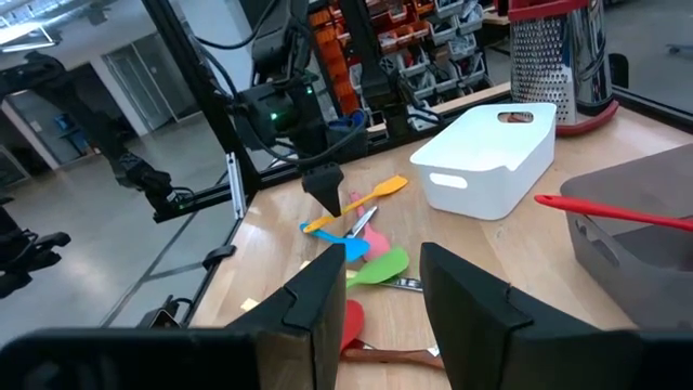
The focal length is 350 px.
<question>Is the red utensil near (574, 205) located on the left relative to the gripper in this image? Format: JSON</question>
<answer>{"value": false}</answer>
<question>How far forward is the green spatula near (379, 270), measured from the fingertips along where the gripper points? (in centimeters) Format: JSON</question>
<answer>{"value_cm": 27.6}</answer>
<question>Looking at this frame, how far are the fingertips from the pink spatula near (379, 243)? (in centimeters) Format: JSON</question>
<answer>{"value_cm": 38.7}</answer>
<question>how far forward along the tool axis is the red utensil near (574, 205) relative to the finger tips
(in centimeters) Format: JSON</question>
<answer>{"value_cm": 17.1}</answer>
